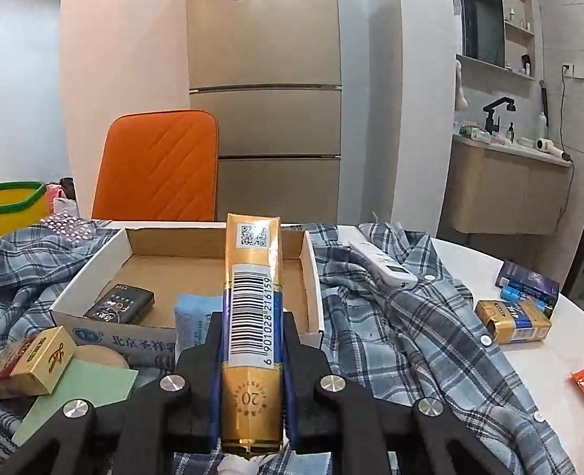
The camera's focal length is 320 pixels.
Point x=172, y=183 is at a depth of 26.4 inches.
Between the blue plaid shirt located at x=409, y=330 and the yellow tub located at x=9, y=207, the one closer to the camera is the blue plaid shirt.
The depth gap between the white remote located at x=383, y=265 and the farther open cardboard box located at x=169, y=241 is 2.0 inches.
The distance from the camera to the orange chair located at x=158, y=168 is 26.5 inches.
